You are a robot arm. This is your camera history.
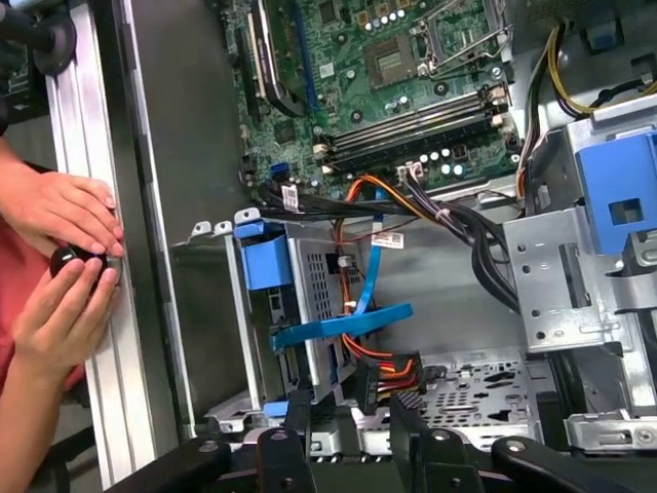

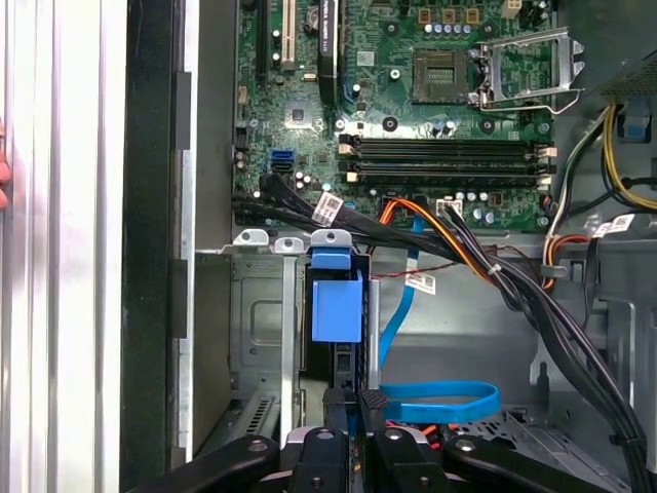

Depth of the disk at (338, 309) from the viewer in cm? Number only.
17.5
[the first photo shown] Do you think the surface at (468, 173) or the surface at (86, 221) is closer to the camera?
surface at (468, 173)
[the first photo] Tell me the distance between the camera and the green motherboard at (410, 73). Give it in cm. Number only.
34.9
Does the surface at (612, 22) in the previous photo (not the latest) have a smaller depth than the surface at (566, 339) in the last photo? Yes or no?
No
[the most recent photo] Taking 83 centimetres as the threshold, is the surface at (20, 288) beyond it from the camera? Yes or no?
No
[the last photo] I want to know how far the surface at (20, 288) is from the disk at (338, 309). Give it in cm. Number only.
31.3
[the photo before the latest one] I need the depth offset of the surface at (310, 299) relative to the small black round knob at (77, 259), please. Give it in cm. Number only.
-20.2
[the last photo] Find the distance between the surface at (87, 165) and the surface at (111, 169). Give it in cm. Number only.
2.1
